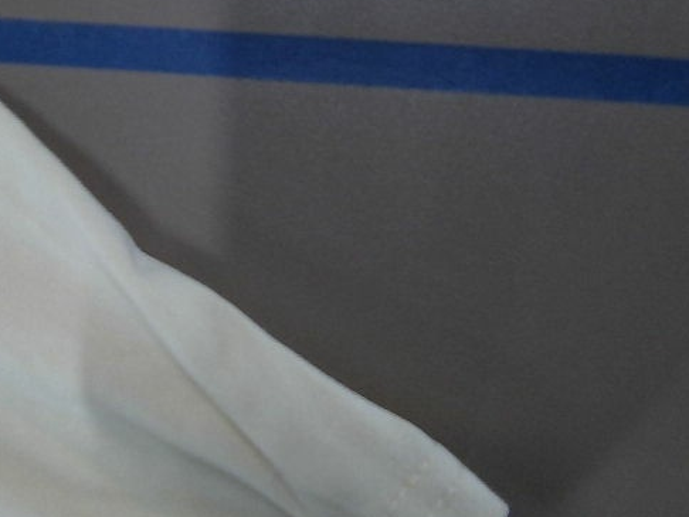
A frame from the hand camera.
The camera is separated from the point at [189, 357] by 14.5 cm.
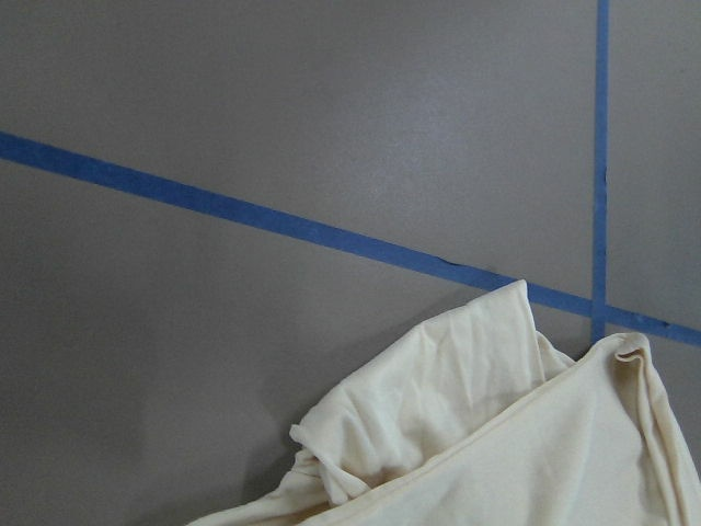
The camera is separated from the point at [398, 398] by 21.3 cm.
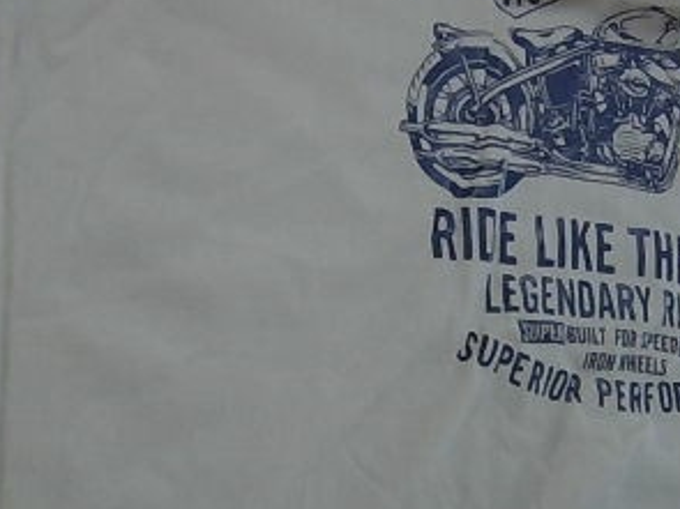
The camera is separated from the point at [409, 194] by 32.8 cm.
